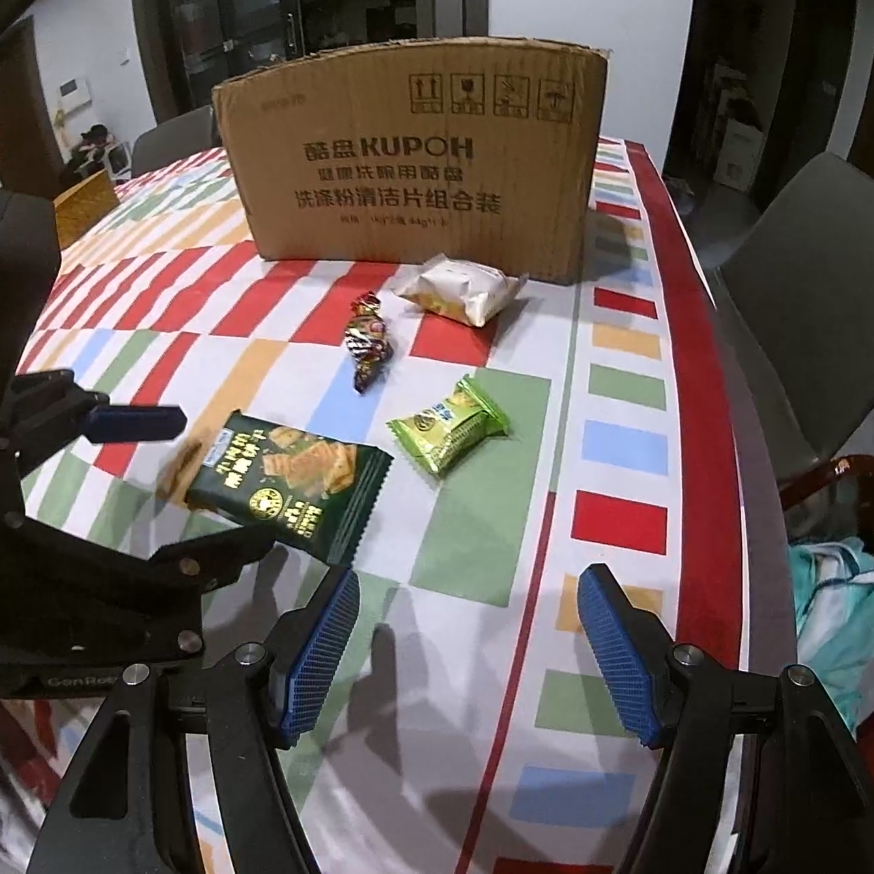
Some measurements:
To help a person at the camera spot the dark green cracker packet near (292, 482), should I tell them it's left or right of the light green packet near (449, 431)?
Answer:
left
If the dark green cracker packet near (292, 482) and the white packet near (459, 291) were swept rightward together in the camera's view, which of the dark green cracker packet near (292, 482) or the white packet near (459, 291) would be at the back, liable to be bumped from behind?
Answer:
the dark green cracker packet
